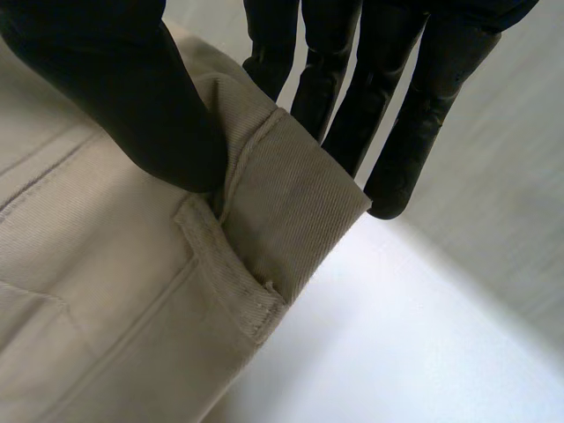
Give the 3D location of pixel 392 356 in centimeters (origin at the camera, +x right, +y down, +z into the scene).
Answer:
(11.2, 14.5, 33.9)

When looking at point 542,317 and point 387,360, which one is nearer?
point 387,360

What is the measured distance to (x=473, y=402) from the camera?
343mm

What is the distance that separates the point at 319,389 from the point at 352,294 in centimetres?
13.0

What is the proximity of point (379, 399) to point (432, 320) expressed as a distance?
16.3 centimetres

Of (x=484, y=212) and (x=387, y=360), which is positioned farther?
(x=484, y=212)

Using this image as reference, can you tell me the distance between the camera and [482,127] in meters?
0.503

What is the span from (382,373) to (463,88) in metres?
0.418

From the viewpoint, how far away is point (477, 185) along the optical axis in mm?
523

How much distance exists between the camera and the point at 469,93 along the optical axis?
504 millimetres

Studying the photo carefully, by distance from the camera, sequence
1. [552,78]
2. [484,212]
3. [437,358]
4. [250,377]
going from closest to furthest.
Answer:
1. [250,377]
2. [437,358]
3. [552,78]
4. [484,212]

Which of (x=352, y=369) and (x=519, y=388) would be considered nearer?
(x=352, y=369)

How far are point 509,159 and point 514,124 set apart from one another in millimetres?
48

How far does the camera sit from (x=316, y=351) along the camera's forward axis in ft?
0.988

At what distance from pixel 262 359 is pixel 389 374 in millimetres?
129

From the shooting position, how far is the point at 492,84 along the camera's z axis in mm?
485

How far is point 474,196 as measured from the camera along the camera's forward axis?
529 millimetres

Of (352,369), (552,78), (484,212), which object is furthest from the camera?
(484,212)

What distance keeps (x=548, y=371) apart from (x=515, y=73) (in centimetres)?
40.1

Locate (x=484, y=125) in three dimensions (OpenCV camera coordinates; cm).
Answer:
(29.9, -12.1, 50.1)

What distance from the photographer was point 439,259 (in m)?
0.557

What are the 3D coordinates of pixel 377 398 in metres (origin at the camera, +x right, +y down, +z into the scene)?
(0.084, 0.161, 0.292)

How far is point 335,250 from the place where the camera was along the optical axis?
43.4 cm
